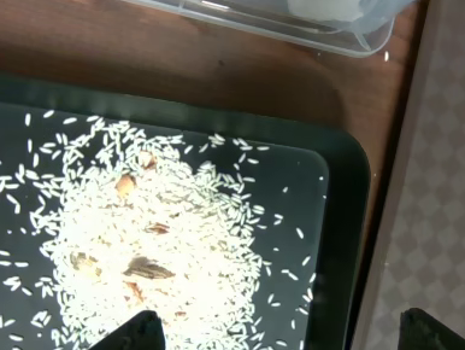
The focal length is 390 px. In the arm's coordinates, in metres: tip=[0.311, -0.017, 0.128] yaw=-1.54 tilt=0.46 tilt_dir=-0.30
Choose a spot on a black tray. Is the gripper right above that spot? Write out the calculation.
Black tray: pixel (313, 161)
Going straight down, the gripper lands at: (239, 243)
Error right in the image: about 0.043 m
Error up in the image: about 0.048 m
Image right, in the arm's axes = (cos(yaw), sin(yaw)) = (cos(-1.54), sin(-1.54)) = (0.031, -1.000)
Image up, in the arm's axes = (-sin(yaw), cos(yaw)) = (1.000, 0.031)
Move = error right * image right + error up * image up = 0.043 * (0.031, -1.000) + 0.048 * (1.000, 0.031) = (0.049, -0.042) m
New position = tip + move = (0.311, -0.017) + (0.049, -0.042) = (0.360, -0.059) m
Length of the move = sqrt(0.049^2 + (-0.042)^2) = 0.065 m
Lined up (within 0.02 m)? 0.065 >= 0.02, so no
